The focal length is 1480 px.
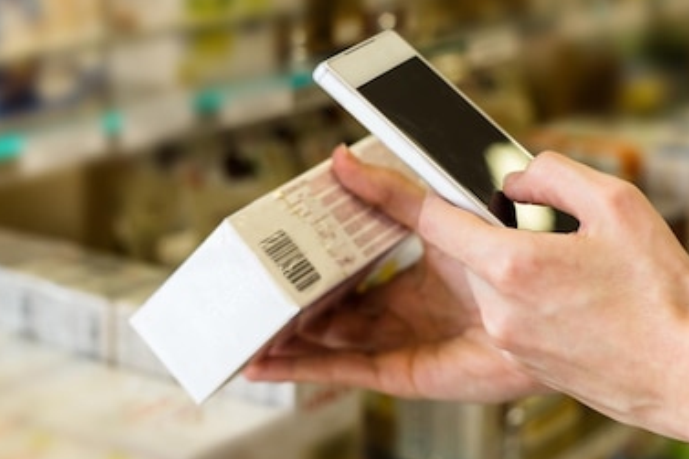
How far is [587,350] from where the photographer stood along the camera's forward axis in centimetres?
77

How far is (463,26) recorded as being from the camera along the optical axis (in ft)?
5.48

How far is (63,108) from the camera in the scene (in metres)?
1.36

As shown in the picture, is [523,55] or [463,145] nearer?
[463,145]

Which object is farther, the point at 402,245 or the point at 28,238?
the point at 28,238

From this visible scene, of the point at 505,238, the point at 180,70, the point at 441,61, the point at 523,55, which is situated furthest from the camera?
the point at 523,55

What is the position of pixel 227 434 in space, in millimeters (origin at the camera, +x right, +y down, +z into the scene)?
(-88, 155, 1117)

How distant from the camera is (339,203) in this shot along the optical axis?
0.91 meters

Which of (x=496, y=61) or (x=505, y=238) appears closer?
(x=505, y=238)

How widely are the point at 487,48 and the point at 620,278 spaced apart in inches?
29.4

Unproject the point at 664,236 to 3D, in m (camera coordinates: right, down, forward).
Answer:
(0.17, 0.00, 0.77)

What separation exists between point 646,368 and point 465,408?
1.83 ft

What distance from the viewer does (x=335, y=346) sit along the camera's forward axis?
100 cm

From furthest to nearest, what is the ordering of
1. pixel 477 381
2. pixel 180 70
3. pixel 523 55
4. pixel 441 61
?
1. pixel 523 55
2. pixel 180 70
3. pixel 441 61
4. pixel 477 381

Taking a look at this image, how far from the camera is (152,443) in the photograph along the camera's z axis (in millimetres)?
1112

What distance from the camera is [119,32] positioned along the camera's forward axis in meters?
1.43

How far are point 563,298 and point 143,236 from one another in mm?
546

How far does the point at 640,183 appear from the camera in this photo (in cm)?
162

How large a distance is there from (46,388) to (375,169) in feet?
1.35

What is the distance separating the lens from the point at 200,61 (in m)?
1.44

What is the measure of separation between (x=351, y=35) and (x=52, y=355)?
375 millimetres

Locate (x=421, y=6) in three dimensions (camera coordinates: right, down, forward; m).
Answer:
(0.08, -0.24, 1.60)

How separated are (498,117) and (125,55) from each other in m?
0.36
